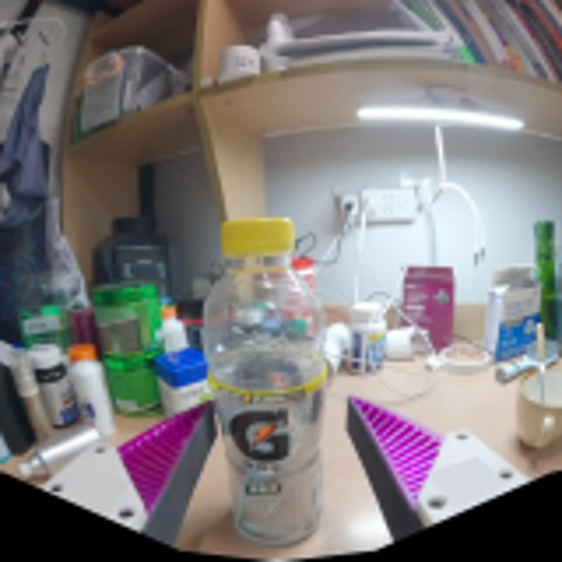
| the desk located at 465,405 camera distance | 0.334 meters |
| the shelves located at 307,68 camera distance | 0.358 meters |
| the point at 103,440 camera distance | 0.298 meters |
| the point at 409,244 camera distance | 0.706 meters |
